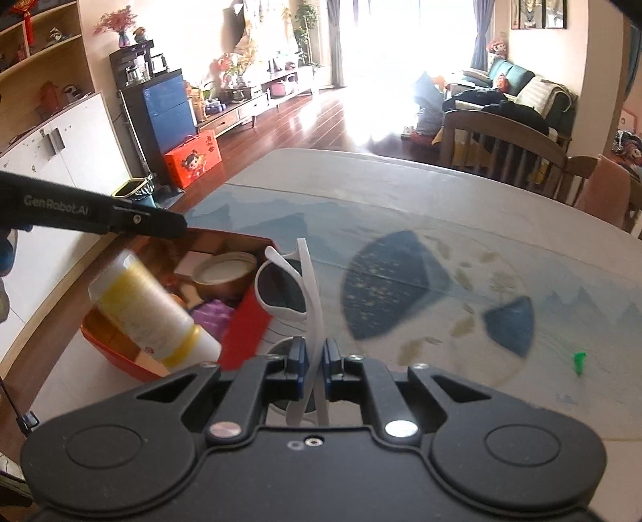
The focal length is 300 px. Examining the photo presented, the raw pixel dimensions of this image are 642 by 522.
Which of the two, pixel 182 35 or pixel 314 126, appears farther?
pixel 314 126

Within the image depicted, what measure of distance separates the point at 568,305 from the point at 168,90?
7.969 feet

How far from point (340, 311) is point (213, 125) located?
8.453 feet

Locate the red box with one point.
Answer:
(244, 321)

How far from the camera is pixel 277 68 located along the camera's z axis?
315.8 centimetres

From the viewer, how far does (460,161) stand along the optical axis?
1.69 meters

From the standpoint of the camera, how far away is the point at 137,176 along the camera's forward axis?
6.067 feet

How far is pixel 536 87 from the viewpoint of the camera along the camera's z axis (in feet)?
4.51

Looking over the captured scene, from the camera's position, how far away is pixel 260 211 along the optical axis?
1.536ft

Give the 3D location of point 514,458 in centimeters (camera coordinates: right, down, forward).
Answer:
(3.9, 3.6, 4.1)

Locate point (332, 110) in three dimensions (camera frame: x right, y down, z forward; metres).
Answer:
(0.210, -2.013, 3.273)

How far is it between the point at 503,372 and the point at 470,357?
1.61 inches

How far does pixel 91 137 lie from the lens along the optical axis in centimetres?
131.4

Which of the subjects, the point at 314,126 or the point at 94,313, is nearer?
the point at 94,313

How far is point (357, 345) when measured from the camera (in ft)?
0.96

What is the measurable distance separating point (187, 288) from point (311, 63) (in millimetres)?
4437

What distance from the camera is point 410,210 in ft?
1.45
